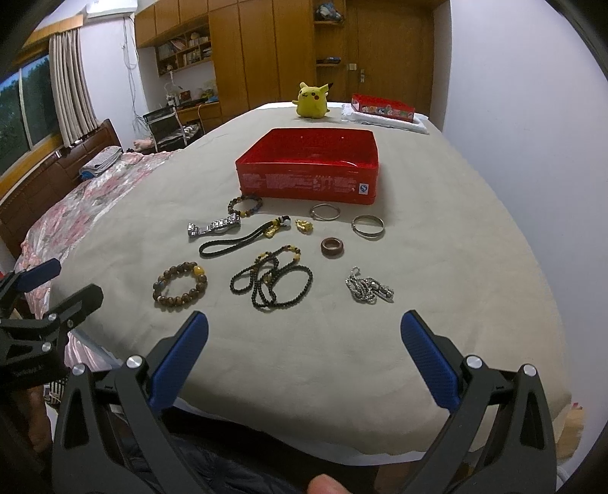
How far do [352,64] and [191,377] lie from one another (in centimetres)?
302.2

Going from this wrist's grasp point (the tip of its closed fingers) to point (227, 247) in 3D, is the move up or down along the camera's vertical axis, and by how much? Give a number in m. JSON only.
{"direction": "up", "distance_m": 0.040}

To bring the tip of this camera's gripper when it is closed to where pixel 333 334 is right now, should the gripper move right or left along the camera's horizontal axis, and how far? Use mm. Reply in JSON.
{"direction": "right", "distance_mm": 27}

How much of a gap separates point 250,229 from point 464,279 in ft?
1.032

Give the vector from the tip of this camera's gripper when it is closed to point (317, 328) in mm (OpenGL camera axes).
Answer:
(11, -44, -96)

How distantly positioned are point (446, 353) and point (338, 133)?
1.788ft

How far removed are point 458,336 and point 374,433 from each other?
13.6cm

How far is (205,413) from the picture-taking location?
16.9cm

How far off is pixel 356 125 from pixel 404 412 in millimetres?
860

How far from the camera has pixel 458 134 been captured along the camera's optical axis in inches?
59.70

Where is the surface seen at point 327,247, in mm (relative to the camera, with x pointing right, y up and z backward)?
(29, 2, -297)

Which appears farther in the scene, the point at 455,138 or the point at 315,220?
the point at 455,138

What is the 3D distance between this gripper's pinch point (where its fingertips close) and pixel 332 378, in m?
0.102

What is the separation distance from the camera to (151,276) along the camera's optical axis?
0.285 metres

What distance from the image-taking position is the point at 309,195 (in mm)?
392

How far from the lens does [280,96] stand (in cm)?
202.0

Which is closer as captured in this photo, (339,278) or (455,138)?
(339,278)

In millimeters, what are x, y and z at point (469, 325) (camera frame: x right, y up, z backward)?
(188, -87, -208)

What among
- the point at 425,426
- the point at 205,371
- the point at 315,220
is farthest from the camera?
the point at 315,220

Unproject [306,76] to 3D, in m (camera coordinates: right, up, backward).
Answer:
(0.020, 1.683, -1.821)

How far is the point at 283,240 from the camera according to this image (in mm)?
323

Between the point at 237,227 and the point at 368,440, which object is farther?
the point at 237,227

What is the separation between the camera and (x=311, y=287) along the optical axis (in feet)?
0.864

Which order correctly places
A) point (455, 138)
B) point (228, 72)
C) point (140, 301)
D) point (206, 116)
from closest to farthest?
point (140, 301) < point (455, 138) < point (228, 72) < point (206, 116)

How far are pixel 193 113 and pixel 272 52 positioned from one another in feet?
3.944

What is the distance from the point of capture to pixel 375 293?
251 mm

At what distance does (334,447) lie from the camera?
0.141 meters
